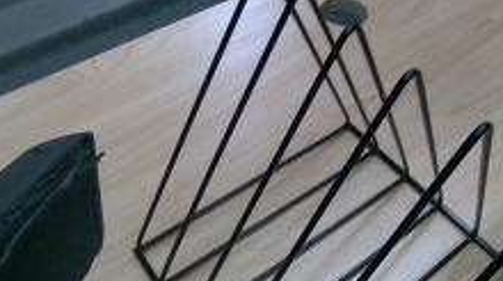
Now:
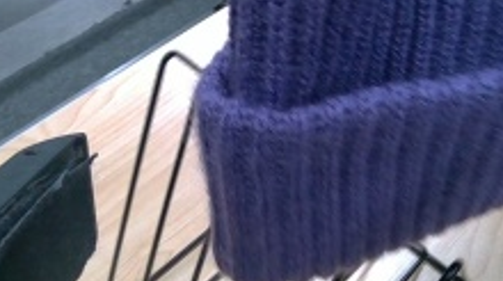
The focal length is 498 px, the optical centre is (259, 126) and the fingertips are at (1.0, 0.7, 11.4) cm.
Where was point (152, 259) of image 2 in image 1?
[200, 194]
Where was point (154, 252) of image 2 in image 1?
[203, 188]
